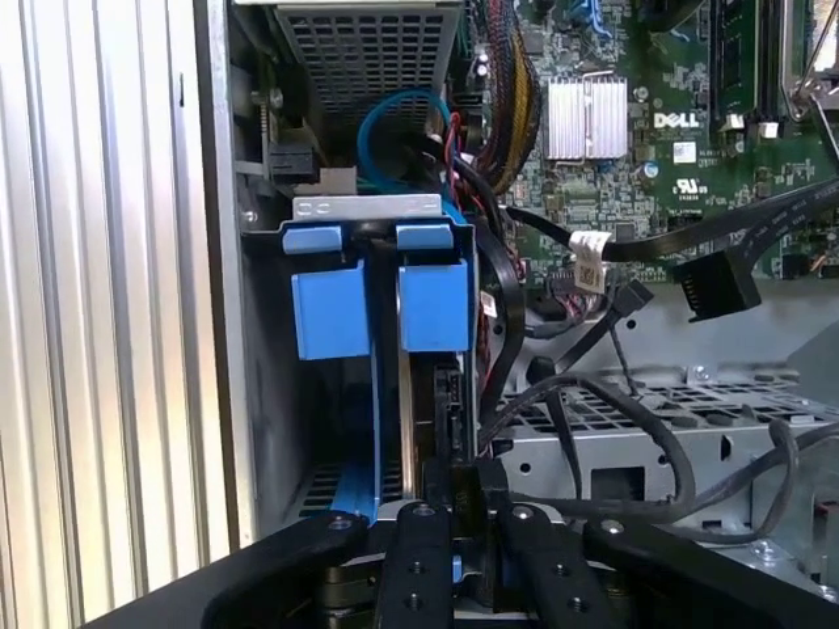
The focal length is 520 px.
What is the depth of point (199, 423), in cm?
30.9
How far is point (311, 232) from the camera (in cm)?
14.9
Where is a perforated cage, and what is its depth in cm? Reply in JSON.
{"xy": [362, 51], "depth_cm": 16.6}
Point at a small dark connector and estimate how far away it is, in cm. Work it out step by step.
Location: (717, 285)
Opposite edges: (706, 256), (725, 313)
Span in the image = √((725 - 706)² + (313 - 256)²) = 60 px
True span ≈ 1.3 cm
Distance = focal length · true span / span in the image = 520 · 1.3 / 60 = 11.3 cm
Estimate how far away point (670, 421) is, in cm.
23.4
